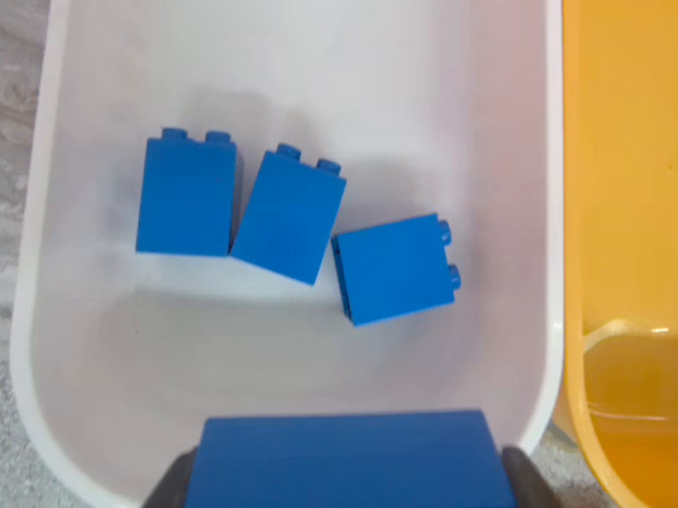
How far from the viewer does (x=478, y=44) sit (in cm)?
22.9

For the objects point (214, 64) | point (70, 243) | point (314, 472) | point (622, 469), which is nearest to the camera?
point (314, 472)

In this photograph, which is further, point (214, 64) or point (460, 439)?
point (214, 64)

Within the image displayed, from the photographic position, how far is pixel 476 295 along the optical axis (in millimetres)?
229

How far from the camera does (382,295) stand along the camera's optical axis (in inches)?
8.13

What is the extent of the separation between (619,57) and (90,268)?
0.238 meters

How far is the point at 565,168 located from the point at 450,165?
6.6 centimetres

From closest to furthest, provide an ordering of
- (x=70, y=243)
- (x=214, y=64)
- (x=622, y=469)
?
(x=70, y=243), (x=622, y=469), (x=214, y=64)

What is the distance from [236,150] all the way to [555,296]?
0.118 meters

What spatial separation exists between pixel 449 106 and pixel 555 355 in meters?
0.109

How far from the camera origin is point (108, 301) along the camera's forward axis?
0.711ft

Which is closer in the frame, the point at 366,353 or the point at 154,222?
the point at 154,222

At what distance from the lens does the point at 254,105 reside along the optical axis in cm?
23.1

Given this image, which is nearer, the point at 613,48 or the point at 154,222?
the point at 154,222

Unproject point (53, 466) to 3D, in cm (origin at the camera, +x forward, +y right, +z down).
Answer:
(16.6, -7.8, 5.3)

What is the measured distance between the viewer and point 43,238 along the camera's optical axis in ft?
0.544

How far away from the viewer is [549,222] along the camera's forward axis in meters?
0.177

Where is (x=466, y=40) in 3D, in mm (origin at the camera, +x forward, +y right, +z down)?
(233, 56, -89)

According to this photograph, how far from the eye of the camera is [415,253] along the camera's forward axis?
0.680 ft

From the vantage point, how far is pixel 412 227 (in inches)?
8.14

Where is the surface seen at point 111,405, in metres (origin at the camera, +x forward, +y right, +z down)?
(0.195, -0.075, 0.045)

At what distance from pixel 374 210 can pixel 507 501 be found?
0.162 metres

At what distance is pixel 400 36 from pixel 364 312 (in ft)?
0.373
